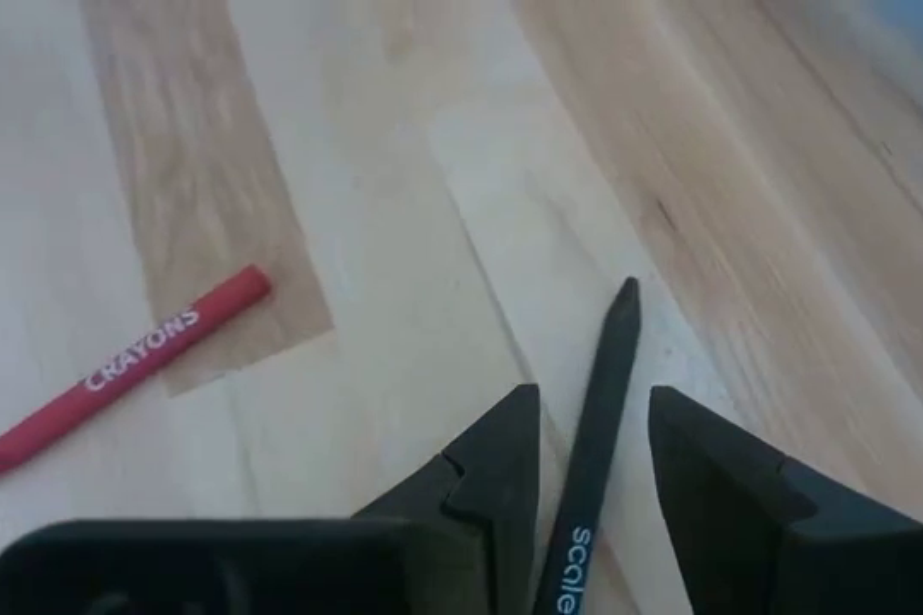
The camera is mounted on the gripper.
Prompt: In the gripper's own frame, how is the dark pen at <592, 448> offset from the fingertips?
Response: right by 0.1 centimetres, down by 2.2 centimetres, forward by 1.7 centimetres

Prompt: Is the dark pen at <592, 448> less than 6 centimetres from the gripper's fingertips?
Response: yes

